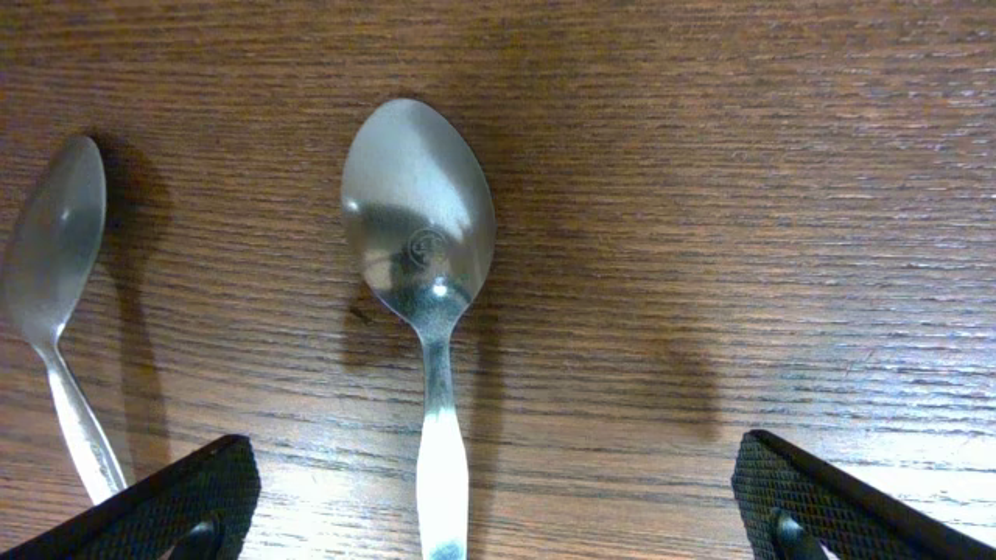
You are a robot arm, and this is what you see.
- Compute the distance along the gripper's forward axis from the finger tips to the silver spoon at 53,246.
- 2.4 cm
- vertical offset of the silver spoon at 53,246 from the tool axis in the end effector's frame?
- up 3.4 cm
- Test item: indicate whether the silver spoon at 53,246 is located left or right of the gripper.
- left
